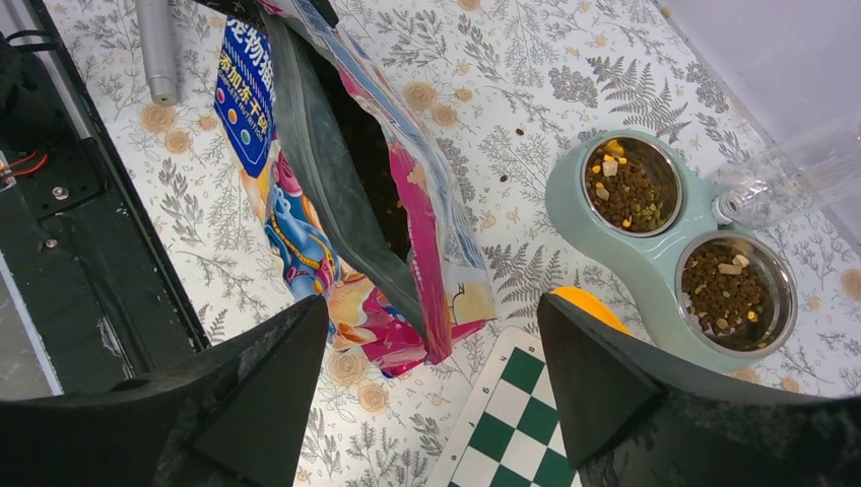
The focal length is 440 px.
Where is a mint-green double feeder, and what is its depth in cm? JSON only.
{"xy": [647, 256], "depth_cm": 45.7}
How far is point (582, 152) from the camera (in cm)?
48.4
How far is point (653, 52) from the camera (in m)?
0.589
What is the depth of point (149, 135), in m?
0.494
